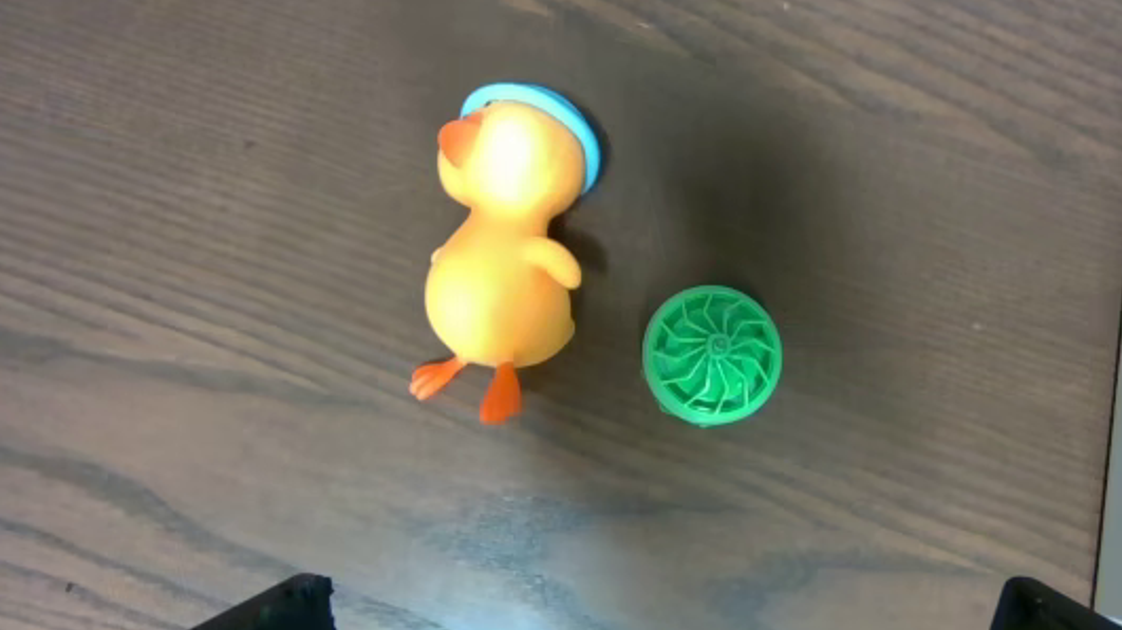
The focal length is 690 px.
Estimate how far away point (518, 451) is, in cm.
26.5
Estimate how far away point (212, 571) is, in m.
0.249
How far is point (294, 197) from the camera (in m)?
0.274
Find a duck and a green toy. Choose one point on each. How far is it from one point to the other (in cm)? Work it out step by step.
Duck: at (518, 151), depth ~ 23.6 cm
Green toy: at (713, 339), depth ~ 24.9 cm
Gap across the image ~ 9.3 cm
Depth gap = 24.9 - 23.6 = 1.3 cm
Total distance = sqrt(gap across the image**2 + depth gap**2) = sqrt(9.3**2 + 1.3**2) = 9.4 cm
